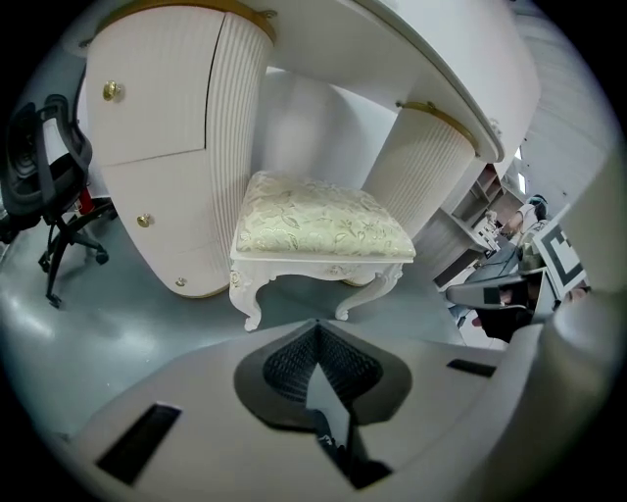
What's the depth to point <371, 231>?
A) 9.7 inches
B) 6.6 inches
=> A) 9.7 inches
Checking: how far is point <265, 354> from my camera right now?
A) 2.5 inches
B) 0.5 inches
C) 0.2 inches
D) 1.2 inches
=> A) 2.5 inches
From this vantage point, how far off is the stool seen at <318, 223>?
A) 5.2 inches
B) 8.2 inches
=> B) 8.2 inches
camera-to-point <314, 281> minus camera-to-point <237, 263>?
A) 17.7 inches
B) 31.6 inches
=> A) 17.7 inches
